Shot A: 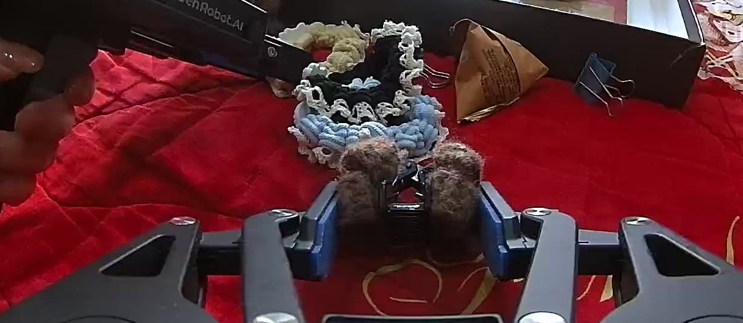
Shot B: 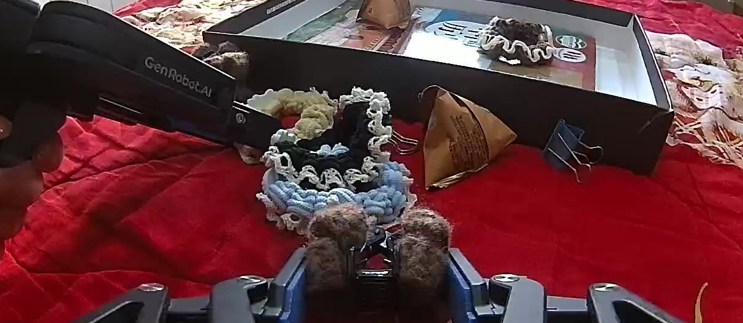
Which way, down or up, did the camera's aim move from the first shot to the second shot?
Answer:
up
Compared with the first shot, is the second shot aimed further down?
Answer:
no
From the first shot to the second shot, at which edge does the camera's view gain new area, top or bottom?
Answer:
top
